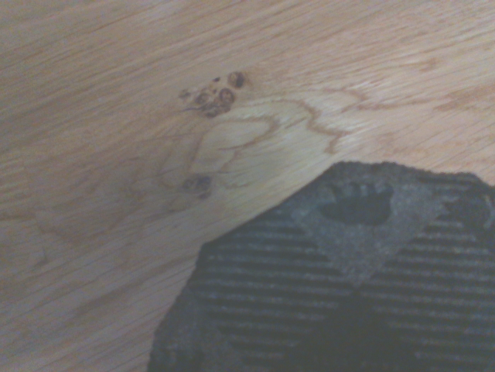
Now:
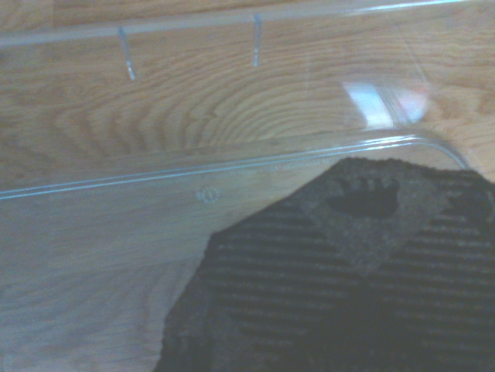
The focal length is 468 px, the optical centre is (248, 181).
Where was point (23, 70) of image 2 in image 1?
out of view
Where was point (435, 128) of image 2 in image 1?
out of view
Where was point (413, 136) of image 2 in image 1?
out of view
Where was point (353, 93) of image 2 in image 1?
out of view
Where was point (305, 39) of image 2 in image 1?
out of view
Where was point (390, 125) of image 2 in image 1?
out of view
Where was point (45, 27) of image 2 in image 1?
out of view
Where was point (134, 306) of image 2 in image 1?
out of view
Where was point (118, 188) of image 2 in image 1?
out of view
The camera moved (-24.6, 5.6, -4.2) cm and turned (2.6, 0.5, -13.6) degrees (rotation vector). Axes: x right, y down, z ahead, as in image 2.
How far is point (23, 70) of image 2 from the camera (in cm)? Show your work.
In image 1: out of view, so can't triangulate
Depth ~ 22.0 cm
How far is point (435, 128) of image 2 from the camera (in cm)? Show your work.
In image 1: out of view, so can't triangulate
Depth ~ 21.8 cm
